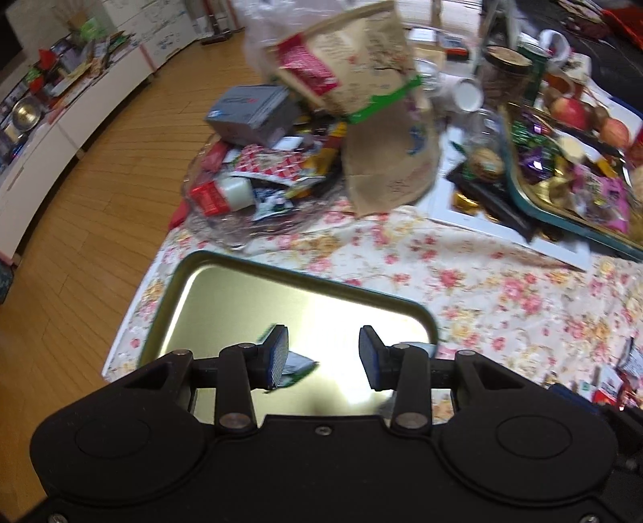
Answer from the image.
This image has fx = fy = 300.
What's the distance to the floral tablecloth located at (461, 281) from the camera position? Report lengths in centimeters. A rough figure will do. The depth is 31cm.
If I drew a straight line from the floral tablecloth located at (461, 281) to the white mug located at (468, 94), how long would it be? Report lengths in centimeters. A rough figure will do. Best guess: 27cm.
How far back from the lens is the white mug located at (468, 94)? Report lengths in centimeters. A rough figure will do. It's 34cm away.
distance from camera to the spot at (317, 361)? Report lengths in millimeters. It's about 292mm away.
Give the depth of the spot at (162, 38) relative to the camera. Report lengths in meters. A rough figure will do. Roughly 1.44m.
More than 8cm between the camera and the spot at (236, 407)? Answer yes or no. no
